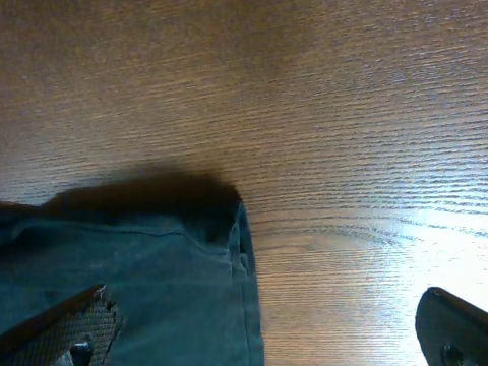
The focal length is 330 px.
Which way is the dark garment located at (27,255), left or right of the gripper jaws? left
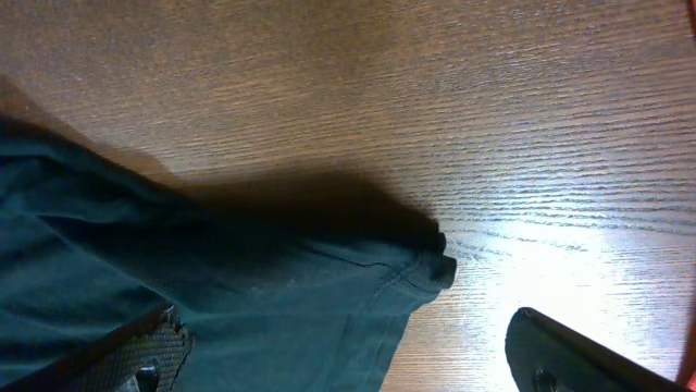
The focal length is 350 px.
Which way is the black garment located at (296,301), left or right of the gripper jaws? left
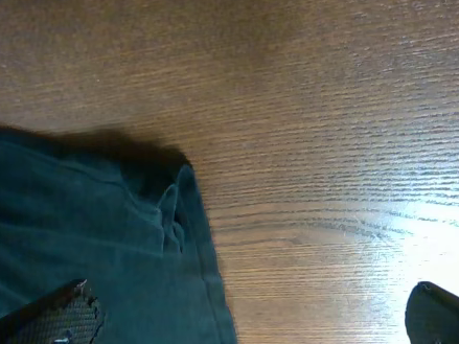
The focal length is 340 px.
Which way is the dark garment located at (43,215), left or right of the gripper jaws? left
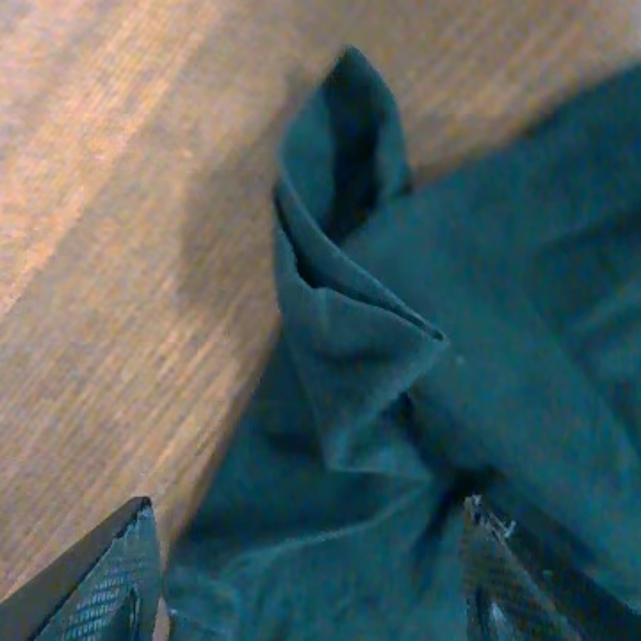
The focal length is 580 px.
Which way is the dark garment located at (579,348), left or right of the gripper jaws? right
